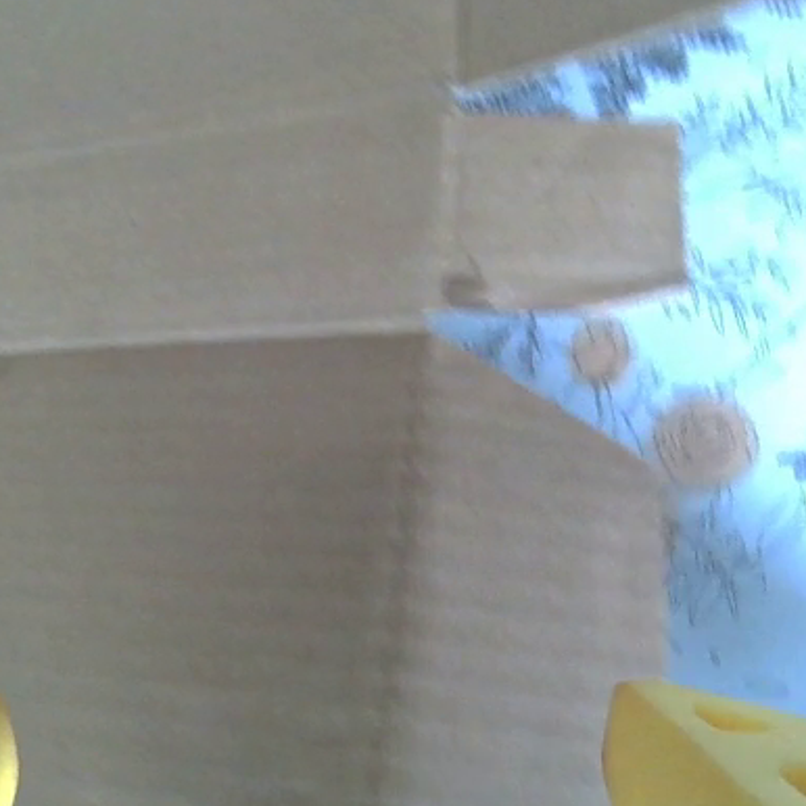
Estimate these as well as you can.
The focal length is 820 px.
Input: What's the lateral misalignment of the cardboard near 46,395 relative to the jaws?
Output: left 6.1cm
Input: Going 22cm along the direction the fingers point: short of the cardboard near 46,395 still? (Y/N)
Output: N
